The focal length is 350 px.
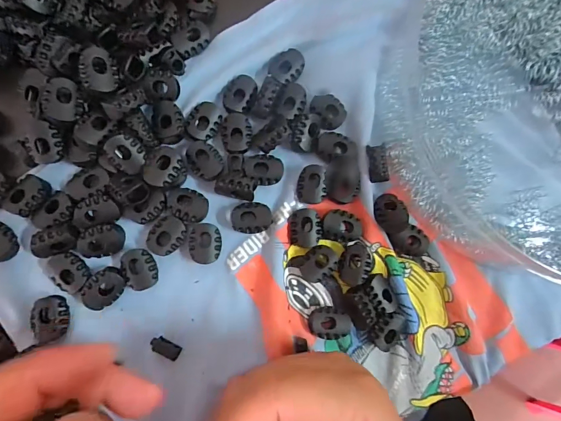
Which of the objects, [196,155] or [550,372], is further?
[550,372]

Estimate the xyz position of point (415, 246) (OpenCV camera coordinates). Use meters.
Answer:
(0.075, 0.020, 0.198)

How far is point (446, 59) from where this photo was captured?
0.670ft

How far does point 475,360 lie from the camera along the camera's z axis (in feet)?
0.65

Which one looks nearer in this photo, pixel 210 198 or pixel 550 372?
pixel 210 198

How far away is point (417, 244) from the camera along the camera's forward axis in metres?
0.20

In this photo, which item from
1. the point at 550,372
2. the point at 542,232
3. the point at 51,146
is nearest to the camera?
the point at 51,146

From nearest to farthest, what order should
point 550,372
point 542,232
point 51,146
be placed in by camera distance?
point 51,146 < point 542,232 < point 550,372

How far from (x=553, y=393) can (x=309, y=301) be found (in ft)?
3.19

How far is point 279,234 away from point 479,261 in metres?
0.12

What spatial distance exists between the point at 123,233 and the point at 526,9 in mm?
262

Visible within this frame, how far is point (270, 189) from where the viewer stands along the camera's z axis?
206 mm

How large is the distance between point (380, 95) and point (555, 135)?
10.7 cm

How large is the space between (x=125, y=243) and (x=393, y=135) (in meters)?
0.16

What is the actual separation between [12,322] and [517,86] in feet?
1.00

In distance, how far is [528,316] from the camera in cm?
20.9

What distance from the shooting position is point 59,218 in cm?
18.0

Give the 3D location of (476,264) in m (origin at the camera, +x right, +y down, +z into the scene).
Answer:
(0.113, 0.031, 0.205)

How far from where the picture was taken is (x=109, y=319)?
18.6cm

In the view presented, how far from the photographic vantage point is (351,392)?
13.0 centimetres

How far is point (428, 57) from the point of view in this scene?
206 millimetres

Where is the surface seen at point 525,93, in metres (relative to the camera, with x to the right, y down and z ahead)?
(0.145, -0.069, 0.210)
